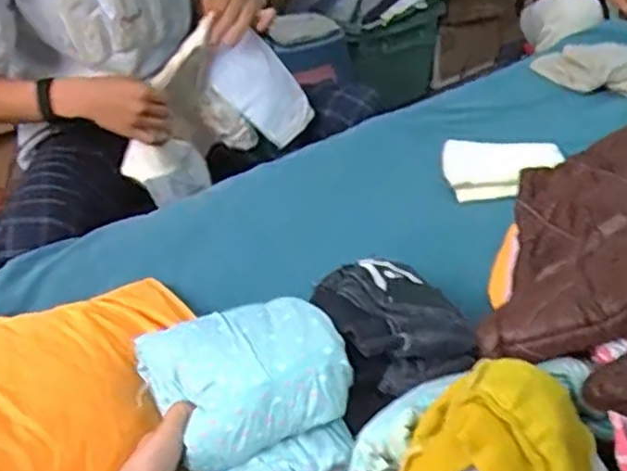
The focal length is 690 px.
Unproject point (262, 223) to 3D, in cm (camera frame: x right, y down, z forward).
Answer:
(-7.3, -1.6, 100.1)

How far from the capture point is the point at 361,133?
108.8 cm

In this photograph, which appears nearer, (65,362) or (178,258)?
(65,362)

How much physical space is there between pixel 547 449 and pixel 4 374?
0.426 metres

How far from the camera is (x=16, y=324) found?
0.661 metres

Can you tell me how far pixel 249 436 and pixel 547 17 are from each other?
4.277ft

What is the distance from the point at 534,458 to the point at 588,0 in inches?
55.31

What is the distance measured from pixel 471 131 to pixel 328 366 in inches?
26.21

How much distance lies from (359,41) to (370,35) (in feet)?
0.132

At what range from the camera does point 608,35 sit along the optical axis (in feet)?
4.222

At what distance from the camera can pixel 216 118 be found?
3.997ft

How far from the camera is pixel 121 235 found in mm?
932

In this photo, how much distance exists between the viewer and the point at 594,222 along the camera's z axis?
0.615 m

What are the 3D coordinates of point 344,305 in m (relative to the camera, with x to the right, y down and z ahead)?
(0.029, 0.065, 0.640)

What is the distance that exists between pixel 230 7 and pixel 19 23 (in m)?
0.334

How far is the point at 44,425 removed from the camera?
54.3cm

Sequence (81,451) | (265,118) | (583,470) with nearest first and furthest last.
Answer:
(583,470) → (81,451) → (265,118)

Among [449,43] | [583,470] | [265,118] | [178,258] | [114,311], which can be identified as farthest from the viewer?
[449,43]

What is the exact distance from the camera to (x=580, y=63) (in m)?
1.218

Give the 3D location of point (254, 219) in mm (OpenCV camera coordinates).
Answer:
(-84, -23, 1001)

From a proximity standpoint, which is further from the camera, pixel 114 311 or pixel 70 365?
pixel 114 311

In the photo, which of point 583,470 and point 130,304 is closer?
point 583,470

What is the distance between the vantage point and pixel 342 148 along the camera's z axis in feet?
3.494
